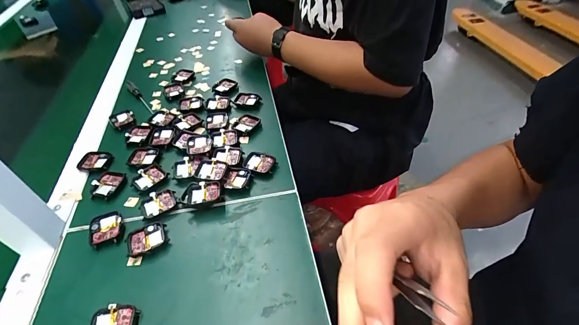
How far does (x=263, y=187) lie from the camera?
17.05 inches

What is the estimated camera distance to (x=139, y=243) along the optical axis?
36.7 cm

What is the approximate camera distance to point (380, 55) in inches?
19.59

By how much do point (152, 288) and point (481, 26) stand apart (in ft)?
9.291

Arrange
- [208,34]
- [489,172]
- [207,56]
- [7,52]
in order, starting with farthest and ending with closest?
[7,52], [208,34], [207,56], [489,172]

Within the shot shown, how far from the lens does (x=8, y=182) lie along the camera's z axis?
322 mm

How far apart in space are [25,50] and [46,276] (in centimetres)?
140.0

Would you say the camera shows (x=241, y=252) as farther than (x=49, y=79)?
No

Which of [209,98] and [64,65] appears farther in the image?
[64,65]

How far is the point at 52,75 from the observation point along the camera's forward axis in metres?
1.693

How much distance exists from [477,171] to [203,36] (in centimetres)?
70.6

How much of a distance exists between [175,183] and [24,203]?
6.47 inches

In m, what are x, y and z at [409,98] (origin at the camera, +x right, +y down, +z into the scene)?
(0.247, -0.131, 0.636)

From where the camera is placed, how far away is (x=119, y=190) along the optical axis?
0.434 meters

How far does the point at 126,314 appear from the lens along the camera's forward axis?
31.1 cm

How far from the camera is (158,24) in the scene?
0.815 metres

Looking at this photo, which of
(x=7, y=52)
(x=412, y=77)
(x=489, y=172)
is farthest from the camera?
(x=7, y=52)

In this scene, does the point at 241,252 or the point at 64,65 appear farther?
the point at 64,65

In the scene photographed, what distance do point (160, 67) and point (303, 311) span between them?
0.591m

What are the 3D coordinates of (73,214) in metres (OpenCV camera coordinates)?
(-0.287, 0.069, 0.412)

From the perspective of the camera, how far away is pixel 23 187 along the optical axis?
13.30 inches

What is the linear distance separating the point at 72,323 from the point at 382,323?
13.07 inches

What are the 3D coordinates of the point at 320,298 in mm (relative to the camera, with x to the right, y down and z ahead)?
(32, 141, 321)
